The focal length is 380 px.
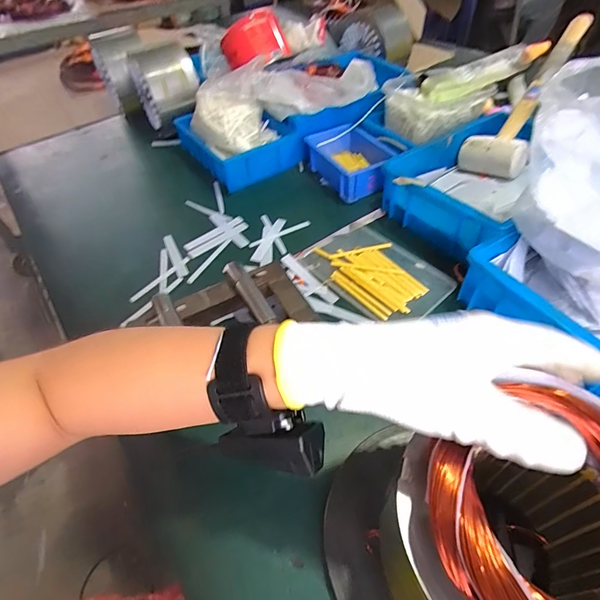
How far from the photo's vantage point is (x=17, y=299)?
1.795 meters

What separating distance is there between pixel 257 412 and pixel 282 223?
39.7cm

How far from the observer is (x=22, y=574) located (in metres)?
0.967

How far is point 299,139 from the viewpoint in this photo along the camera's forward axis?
25.79 inches

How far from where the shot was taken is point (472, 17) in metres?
1.730

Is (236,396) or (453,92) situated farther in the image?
(453,92)

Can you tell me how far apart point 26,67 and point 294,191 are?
0.978 metres

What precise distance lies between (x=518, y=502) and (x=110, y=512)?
114.4 cm

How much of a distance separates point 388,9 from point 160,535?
3.423 ft

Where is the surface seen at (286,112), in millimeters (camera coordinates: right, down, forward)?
(-22, -312, 640)

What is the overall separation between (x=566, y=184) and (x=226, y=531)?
0.437m

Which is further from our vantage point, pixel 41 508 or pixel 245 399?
pixel 41 508

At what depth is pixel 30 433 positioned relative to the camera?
0.819 feet

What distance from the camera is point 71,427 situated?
0.854ft

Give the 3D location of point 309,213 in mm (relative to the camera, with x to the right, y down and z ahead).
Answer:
(15, -135, 600)

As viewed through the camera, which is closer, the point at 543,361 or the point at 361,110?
the point at 543,361

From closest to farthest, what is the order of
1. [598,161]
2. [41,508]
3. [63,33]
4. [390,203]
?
[598,161] → [390,203] → [41,508] → [63,33]

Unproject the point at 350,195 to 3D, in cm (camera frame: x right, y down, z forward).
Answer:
(7.8, -16.2, 59.8)

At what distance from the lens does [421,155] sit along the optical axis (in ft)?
1.886

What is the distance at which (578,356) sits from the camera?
21.3 cm

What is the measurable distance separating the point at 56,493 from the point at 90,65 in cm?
121.6

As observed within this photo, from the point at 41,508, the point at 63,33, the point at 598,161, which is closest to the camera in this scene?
the point at 598,161

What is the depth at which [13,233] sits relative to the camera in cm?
176.7
